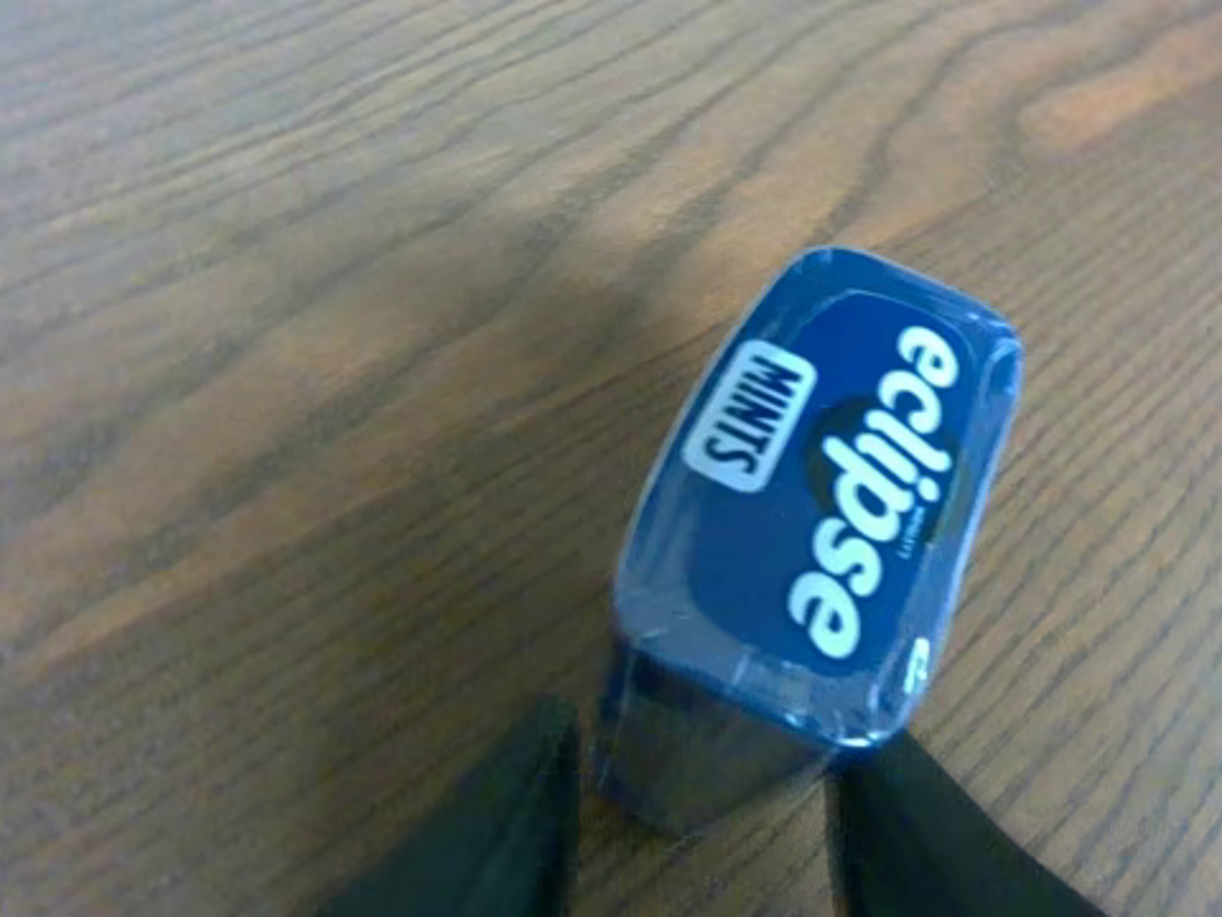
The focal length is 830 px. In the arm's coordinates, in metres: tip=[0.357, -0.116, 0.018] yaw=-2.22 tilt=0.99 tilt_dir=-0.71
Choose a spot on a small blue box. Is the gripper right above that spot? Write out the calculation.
Small blue box: pixel (810, 508)
Where the gripper would land: (690, 758)
Error right in the image ~ 0.004 m
Error up in the image ~ 0.007 m
Image right, in the arm's axes = (cos(yaw), sin(yaw)) = (cos(-2.22), sin(-2.22)) = (-0.605, -0.797)
Image up, in the arm's axes = (-sin(yaw), cos(yaw)) = (0.797, -0.605)
Move = error right * image right + error up * image up = 0.004 * (-0.605, -0.797) + 0.007 * (0.797, -0.605) = (0.003, -0.007) m
Goal = tip + move = (0.357, -0.116) + (0.003, -0.007) = (0.360, -0.123) m
Length of the move = sqrt(0.003**2 + (-0.007)**2) = 0.008 m
Lined up (within 0.02 m)? 0.008 < 0.02, so yes
